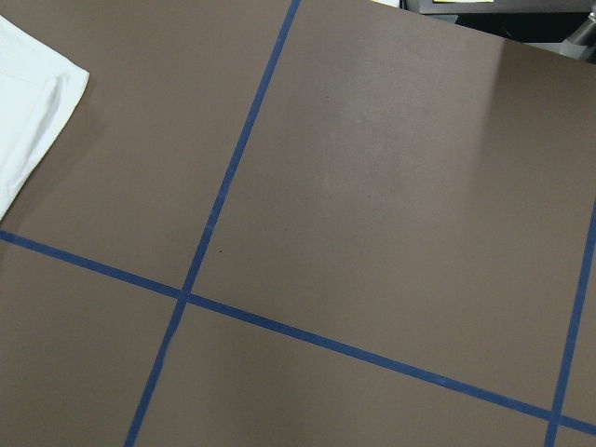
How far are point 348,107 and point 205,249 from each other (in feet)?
0.75

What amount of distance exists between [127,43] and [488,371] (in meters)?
0.55

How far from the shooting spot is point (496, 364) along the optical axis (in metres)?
0.45

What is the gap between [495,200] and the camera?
18.76 inches

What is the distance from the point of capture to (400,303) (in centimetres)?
45.6

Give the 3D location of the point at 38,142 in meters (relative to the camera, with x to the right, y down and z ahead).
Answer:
(-0.294, -0.090, 0.485)

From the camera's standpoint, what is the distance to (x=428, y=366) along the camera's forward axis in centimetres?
44.4

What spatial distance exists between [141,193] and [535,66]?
0.48 meters

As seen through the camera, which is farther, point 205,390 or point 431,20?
point 431,20

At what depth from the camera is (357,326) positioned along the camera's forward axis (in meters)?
0.45

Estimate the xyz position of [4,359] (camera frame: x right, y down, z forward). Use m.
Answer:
(-0.305, 0.143, 0.443)

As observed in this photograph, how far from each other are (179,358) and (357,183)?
0.27 metres

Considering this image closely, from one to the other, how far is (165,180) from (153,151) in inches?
1.47

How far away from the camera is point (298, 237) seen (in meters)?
0.47

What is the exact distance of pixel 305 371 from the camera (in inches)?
17.44

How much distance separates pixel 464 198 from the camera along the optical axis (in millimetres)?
477

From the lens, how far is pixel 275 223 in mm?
471

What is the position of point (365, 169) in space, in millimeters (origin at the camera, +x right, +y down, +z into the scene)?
(74, -59, 483)

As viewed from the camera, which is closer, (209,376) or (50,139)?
(209,376)

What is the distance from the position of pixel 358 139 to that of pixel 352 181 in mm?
50
